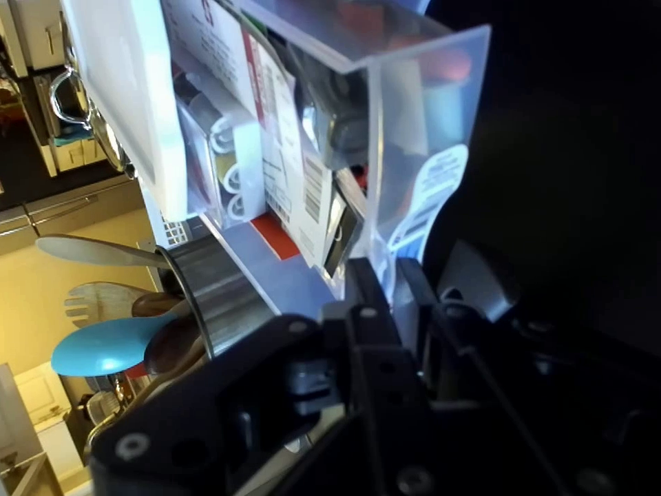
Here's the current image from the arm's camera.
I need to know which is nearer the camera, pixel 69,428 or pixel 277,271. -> Pixel 277,271
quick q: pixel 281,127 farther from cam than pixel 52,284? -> Nope
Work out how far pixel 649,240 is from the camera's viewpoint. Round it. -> 0.15 m
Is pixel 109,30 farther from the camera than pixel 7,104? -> Nope
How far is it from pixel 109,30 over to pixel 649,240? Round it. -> 0.28 m
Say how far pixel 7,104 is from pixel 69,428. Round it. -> 1.90 m
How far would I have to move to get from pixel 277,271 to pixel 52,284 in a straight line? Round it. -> 3.42 m
